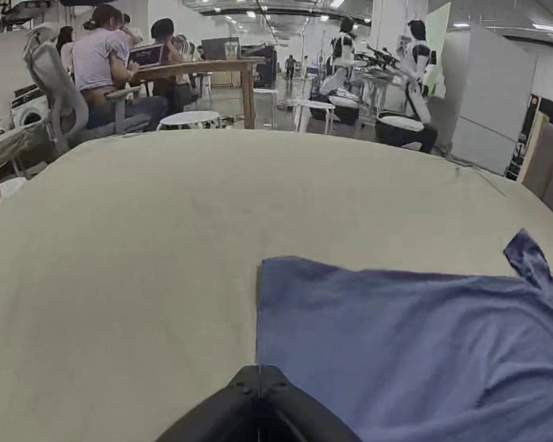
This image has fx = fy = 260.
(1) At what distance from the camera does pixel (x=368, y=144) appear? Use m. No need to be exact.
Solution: 0.85 metres
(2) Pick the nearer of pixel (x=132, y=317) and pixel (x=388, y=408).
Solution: pixel (x=388, y=408)
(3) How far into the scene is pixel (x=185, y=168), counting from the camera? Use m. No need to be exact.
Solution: 0.56 metres
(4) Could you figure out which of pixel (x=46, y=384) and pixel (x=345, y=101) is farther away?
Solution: pixel (x=345, y=101)
